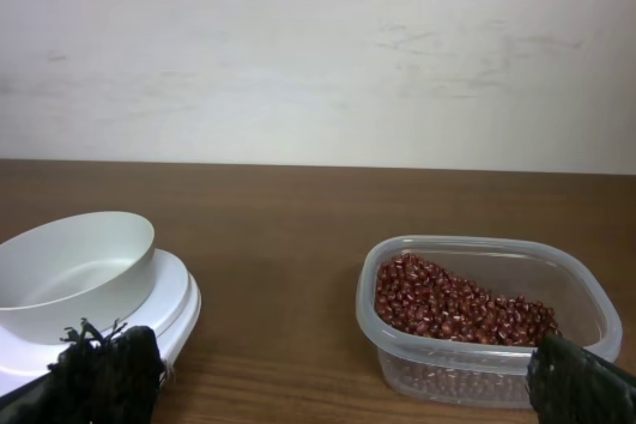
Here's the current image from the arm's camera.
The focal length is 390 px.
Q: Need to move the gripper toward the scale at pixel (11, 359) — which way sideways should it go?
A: left
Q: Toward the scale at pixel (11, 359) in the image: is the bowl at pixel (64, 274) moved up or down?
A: down
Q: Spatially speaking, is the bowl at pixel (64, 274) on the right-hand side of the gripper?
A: no
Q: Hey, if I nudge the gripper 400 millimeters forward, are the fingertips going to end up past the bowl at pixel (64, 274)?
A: yes
